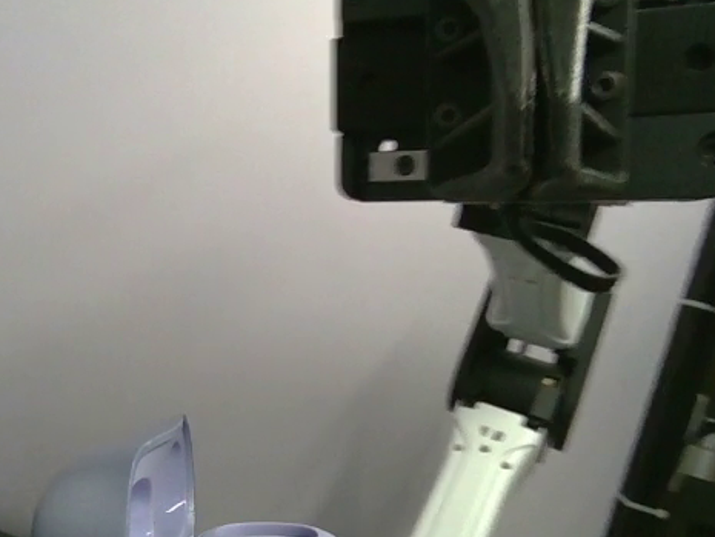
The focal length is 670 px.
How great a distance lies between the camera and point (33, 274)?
0.679m

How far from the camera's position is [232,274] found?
68.6 cm

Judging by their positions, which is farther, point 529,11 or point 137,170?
point 137,170

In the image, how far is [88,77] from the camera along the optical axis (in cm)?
67.5

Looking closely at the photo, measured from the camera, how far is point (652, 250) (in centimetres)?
71.0

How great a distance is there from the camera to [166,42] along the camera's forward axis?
67.6cm

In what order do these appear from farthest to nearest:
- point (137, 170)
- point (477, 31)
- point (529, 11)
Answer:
point (137, 170), point (477, 31), point (529, 11)

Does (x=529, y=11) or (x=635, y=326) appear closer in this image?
(x=529, y=11)

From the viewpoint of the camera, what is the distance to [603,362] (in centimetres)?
71.4

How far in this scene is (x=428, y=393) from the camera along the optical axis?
27.44 inches

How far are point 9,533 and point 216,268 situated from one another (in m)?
0.379

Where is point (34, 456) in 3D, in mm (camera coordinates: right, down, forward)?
(-354, 206, 684)

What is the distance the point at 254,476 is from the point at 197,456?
64 millimetres

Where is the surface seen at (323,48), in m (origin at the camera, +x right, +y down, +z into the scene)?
(-0.036, -0.219, 0.680)

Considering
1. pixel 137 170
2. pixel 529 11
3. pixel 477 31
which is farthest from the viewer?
pixel 137 170

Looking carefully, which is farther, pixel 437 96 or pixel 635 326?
pixel 635 326

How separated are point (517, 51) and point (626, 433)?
0.669 meters

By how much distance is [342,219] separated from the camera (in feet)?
2.256

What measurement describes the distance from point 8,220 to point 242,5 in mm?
334

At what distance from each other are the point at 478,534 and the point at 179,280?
0.396m

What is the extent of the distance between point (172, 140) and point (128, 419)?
0.299 m

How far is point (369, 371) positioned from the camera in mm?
695

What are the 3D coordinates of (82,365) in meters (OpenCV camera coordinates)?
(-0.296, 0.104, 0.683)
